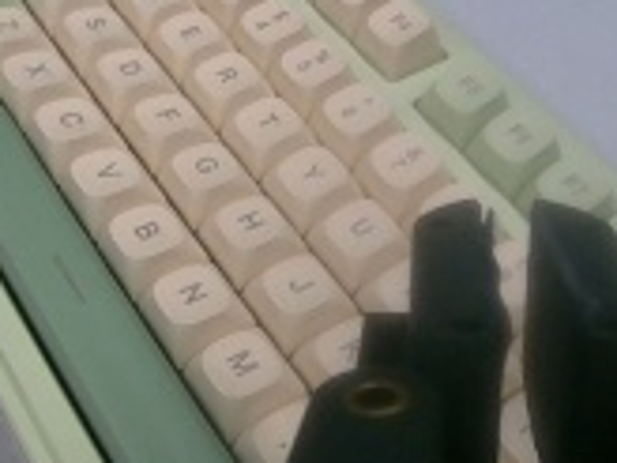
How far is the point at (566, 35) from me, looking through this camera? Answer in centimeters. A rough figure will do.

about 28 cm

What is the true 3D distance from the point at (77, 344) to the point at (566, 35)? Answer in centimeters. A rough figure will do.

about 20 cm

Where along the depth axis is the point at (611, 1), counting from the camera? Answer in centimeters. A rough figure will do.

about 29 cm

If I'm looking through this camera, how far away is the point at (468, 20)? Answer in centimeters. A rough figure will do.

about 28 cm

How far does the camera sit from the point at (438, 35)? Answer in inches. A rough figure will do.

about 8 in

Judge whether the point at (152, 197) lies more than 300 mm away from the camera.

nope

